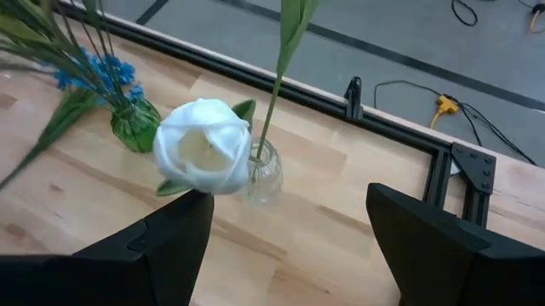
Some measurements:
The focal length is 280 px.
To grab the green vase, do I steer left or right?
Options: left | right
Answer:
left
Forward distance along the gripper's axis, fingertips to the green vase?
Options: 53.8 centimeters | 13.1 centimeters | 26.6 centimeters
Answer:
26.6 centimeters
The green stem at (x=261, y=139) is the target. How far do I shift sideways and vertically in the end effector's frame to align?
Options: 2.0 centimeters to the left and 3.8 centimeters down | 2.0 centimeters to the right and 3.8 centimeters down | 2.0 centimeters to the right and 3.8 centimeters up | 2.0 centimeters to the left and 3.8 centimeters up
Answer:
2.0 centimeters to the left and 3.8 centimeters down
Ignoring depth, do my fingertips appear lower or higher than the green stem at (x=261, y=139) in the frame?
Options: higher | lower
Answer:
lower
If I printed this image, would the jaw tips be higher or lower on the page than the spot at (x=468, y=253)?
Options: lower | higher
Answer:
higher
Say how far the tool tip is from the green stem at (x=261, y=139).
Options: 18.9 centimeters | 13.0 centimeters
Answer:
18.9 centimeters
